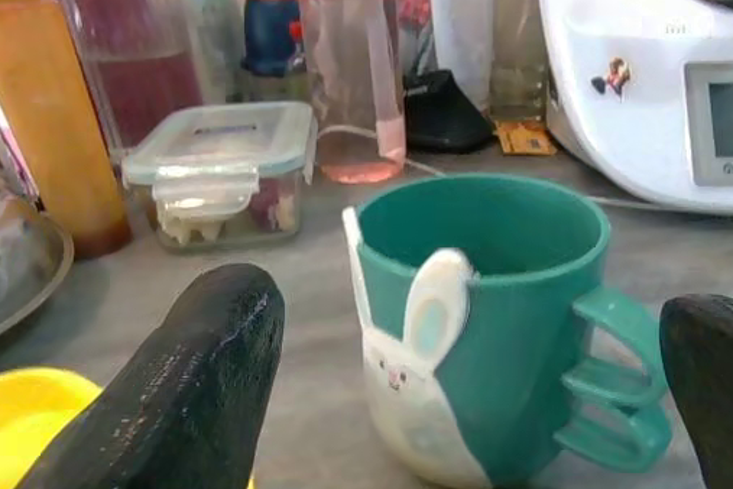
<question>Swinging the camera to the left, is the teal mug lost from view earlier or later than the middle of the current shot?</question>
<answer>earlier</answer>
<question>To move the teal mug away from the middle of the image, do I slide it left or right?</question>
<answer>right</answer>
